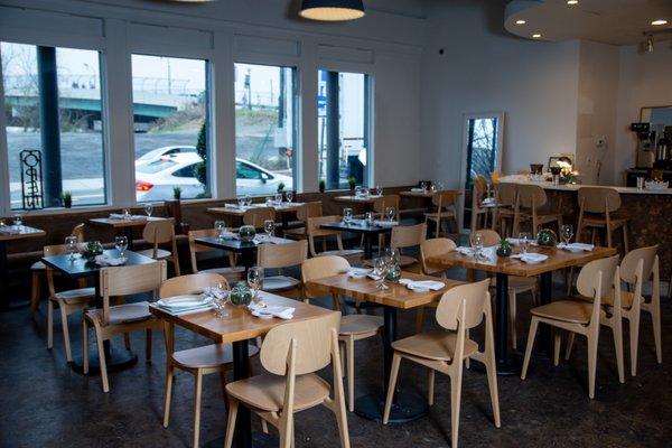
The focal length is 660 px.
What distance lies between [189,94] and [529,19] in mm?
4609

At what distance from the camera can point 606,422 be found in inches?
145

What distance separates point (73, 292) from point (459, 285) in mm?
2992

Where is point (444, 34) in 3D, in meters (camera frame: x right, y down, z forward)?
(1.88, -3.30, 11.44)

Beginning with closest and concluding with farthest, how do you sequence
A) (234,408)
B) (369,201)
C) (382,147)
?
(234,408) → (369,201) → (382,147)

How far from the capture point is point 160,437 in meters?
3.53

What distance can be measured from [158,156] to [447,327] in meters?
6.53

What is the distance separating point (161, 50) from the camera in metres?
8.68

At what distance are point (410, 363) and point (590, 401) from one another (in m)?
1.20

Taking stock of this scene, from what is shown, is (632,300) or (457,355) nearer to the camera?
(457,355)

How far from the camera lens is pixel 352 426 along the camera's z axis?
363 centimetres

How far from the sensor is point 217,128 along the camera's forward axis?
9297 mm

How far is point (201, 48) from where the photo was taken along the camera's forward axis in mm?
9023

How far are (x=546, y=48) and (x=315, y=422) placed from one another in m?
8.05

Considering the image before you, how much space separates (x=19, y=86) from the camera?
303 inches

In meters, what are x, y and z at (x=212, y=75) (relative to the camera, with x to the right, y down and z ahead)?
(-1.73, -2.08, 9.22)

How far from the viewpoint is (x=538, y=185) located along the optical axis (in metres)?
7.38

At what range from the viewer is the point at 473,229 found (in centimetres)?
999

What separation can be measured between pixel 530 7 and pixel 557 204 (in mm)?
2287

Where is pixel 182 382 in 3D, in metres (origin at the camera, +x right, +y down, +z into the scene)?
(-1.01, 1.04, 4.31)

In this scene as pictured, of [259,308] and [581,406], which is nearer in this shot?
[259,308]

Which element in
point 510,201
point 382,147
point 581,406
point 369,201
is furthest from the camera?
point 382,147

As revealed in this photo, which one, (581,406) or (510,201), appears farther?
(510,201)
